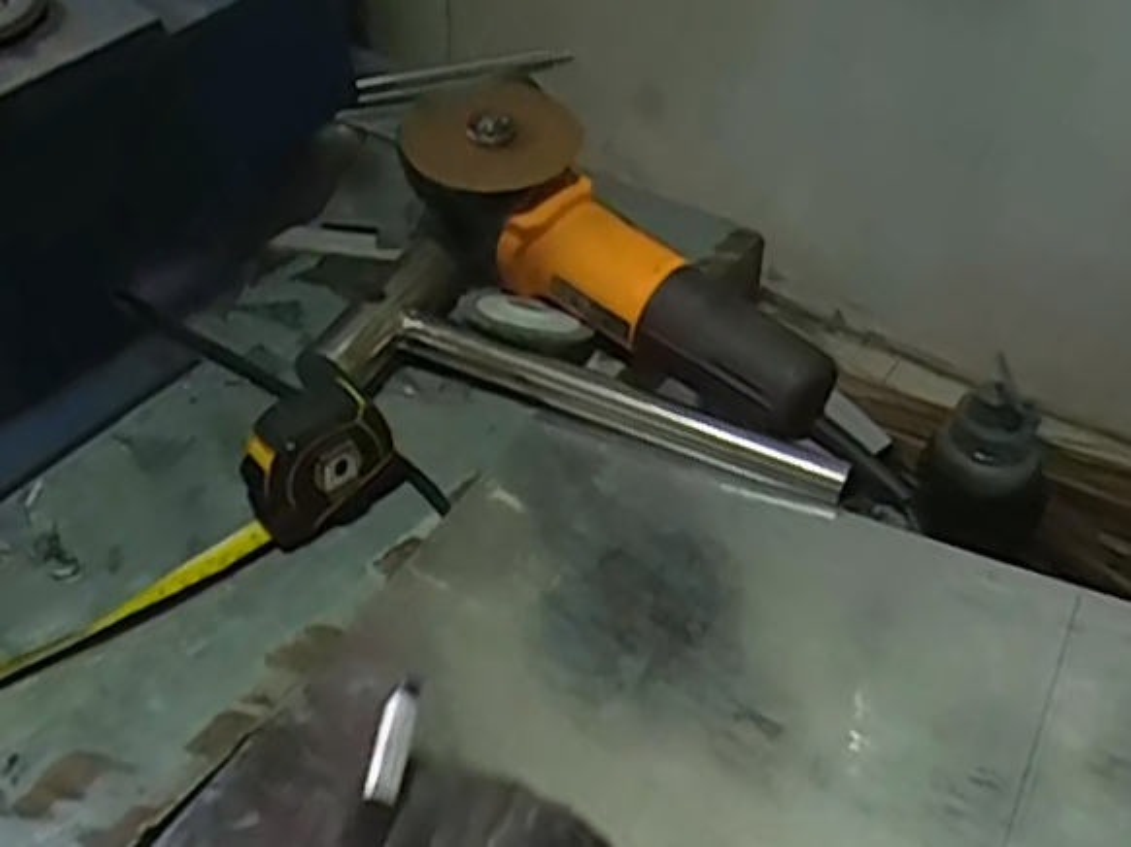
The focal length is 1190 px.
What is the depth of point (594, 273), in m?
0.64
